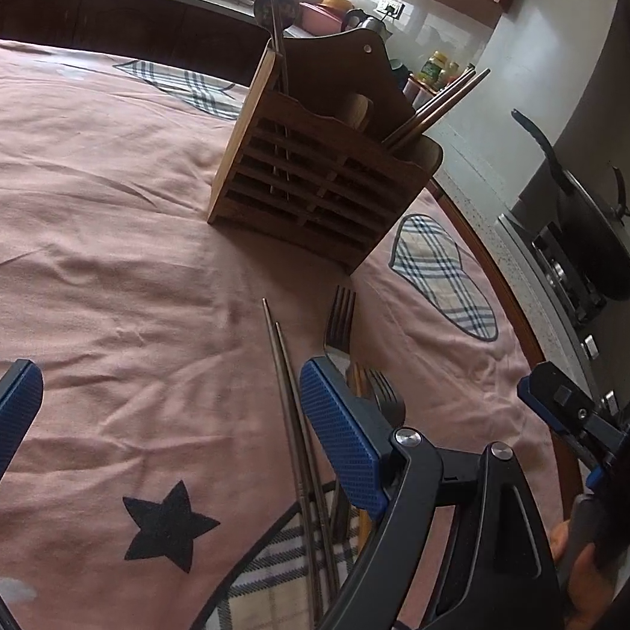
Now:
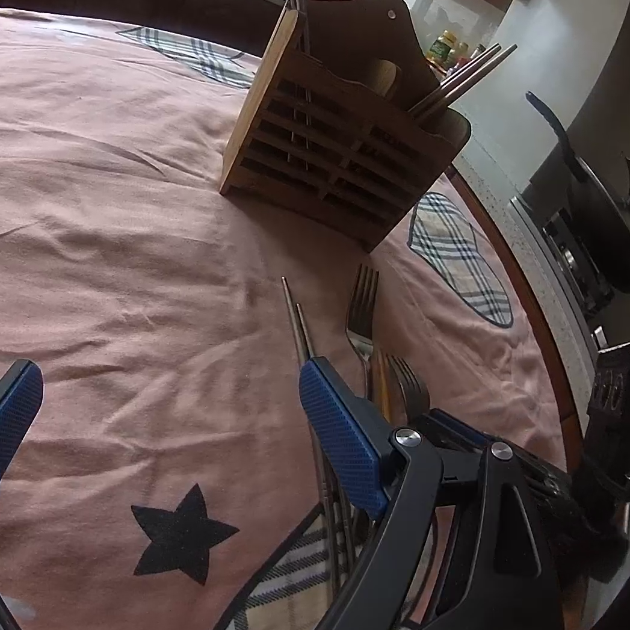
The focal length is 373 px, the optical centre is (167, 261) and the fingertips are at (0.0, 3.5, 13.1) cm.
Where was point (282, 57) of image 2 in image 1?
[261, 97]
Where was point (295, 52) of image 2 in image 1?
[272, 93]
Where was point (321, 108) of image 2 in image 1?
[298, 142]
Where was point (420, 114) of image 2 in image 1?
[395, 143]
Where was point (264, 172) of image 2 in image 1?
[247, 202]
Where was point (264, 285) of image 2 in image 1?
[246, 306]
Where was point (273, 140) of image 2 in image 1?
[256, 173]
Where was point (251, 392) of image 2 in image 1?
[232, 401]
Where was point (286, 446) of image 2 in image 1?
[264, 450]
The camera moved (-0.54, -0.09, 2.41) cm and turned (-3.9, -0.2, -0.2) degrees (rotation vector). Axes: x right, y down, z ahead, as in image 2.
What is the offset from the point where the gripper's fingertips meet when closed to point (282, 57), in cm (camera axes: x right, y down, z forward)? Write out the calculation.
Same point in image 1: (261, 97)
Lens distortion: too large to triangulate
Depth by eye: about 18.2 cm
Right of the camera: about 6.6 cm
Down from the camera: about -11.6 cm
Offset = (right, down, depth) - fingertips = (6.6, -11.6, 18.2) - (0.0, 3.5, 13.1) = (6.6, -15.1, 5.1) cm
If I closed now, would that point be between the fingertips? no
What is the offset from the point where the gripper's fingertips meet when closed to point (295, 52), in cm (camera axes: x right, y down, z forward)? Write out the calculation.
Same point in image 1: (272, 93)
Lens distortion: too large to triangulate
Depth by eye: about 17.7 cm
Right of the camera: about 7.2 cm
Down from the camera: about -11.8 cm
Offset = (right, down, depth) - fingertips = (7.2, -11.8, 17.7) - (0.0, 3.5, 13.1) = (7.2, -15.3, 4.6) cm
If I closed now, would that point be between the fingertips? no
